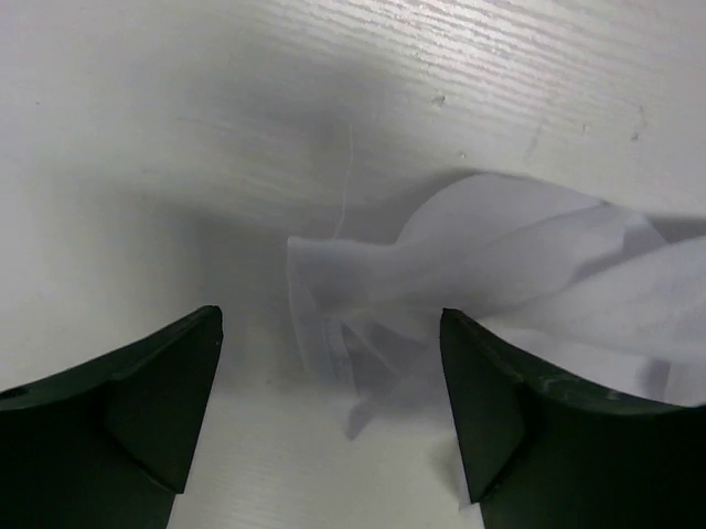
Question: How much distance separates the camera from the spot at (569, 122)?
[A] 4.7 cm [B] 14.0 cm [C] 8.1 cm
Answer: B

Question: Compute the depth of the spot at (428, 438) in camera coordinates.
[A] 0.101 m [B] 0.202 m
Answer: B

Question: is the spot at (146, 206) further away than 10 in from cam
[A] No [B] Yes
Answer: A

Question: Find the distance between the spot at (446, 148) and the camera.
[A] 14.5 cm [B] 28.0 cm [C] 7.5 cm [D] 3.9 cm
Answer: A

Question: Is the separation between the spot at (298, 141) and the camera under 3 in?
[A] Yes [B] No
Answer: B

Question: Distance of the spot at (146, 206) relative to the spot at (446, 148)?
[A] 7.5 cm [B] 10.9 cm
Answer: B

